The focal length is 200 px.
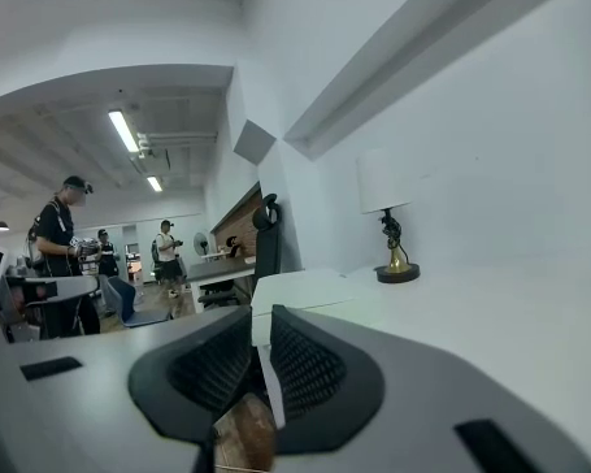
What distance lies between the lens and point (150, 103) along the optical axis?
193.0 centimetres

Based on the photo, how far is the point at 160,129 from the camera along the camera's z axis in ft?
8.457

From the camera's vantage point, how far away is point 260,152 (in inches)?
47.15

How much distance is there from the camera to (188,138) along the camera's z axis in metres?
2.714

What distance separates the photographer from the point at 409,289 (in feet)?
1.611

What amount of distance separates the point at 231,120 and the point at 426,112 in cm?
121.2

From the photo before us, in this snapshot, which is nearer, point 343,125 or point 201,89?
point 343,125

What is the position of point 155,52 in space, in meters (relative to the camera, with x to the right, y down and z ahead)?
(-0.882, -1.193, 0.740)

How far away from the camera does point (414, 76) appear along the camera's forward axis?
0.489m

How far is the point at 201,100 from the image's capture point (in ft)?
7.435

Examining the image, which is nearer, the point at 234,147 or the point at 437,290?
the point at 437,290

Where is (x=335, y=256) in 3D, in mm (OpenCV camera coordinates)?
(220, 111, 1083)

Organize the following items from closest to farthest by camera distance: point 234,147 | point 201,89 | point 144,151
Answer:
point 234,147
point 201,89
point 144,151

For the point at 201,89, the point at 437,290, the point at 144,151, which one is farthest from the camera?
the point at 144,151

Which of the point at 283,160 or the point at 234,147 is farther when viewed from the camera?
the point at 234,147

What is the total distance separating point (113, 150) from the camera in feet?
9.190

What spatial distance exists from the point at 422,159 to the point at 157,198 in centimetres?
559.5

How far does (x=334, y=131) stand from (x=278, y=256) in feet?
2.155

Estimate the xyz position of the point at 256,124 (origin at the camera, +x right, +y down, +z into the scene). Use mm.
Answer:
(-204, -623, 962)

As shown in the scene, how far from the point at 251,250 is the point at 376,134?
2127 millimetres

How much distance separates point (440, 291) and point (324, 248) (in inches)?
26.78

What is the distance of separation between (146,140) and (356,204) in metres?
3.282

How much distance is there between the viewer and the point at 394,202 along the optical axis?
1.678 ft
